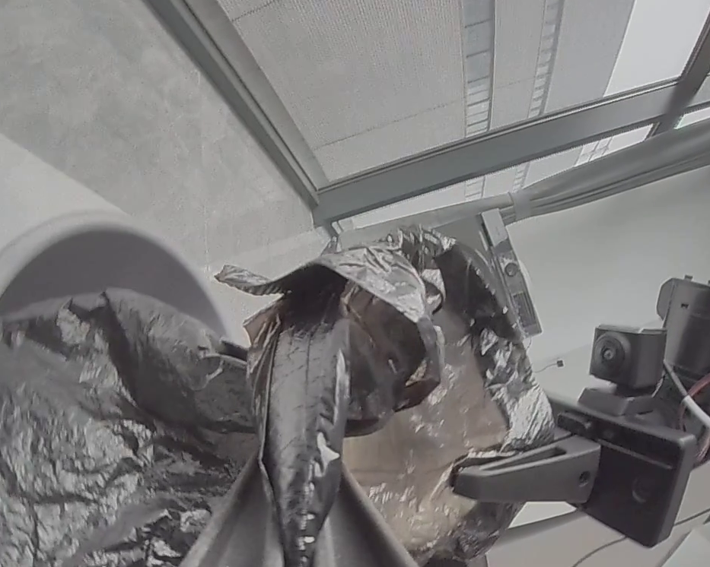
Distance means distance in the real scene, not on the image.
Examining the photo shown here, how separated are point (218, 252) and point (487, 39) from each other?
1063 millimetres

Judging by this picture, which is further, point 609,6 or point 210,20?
point 609,6

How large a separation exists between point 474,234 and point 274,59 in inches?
42.97

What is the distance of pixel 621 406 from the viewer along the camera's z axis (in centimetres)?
17.1

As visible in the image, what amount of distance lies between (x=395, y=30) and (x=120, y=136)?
0.852m

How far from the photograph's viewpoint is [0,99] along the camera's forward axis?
0.305m

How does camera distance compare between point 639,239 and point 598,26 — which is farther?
point 639,239

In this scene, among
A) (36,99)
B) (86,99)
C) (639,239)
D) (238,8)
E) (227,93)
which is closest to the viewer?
(36,99)

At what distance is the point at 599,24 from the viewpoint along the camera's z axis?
43.88 inches

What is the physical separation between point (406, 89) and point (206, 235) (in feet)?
2.946

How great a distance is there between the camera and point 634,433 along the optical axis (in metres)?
0.156

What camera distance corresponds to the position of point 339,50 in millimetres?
1033

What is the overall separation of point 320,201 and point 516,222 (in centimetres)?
98.6

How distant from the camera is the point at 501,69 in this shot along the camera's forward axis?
1.257 meters

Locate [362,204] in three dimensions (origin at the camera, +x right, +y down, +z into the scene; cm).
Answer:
(3.8, -34.6, 173.3)

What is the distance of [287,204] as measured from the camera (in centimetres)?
139.2

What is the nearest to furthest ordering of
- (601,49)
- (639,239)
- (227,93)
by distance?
(227,93) < (601,49) < (639,239)

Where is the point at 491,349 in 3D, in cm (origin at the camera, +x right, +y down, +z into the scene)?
(7.0, 3.4, 20.1)

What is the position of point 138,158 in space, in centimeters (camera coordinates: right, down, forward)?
(-35.6, -20.5, 56.8)

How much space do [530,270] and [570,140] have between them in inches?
26.04

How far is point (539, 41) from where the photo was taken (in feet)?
3.793

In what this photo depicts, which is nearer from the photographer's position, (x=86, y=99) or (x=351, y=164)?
(x=86, y=99)

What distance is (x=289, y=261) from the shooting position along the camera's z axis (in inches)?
49.57
